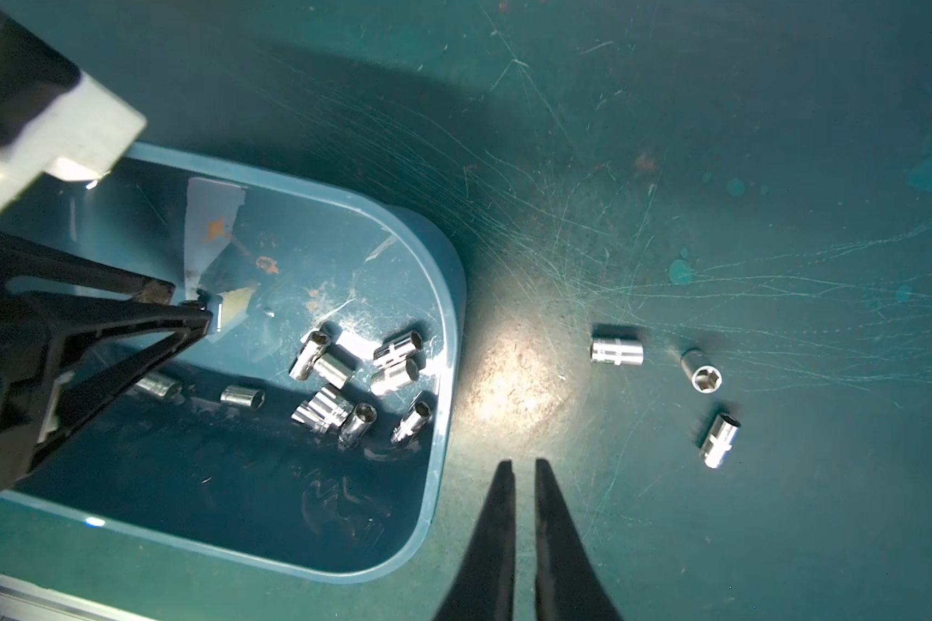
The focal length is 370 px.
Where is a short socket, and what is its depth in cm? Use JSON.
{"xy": [395, 375], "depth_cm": 20.0}
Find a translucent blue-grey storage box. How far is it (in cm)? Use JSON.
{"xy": [185, 471], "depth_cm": 19.9}
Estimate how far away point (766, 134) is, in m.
0.173
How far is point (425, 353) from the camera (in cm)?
20.6
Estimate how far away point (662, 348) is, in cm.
19.8
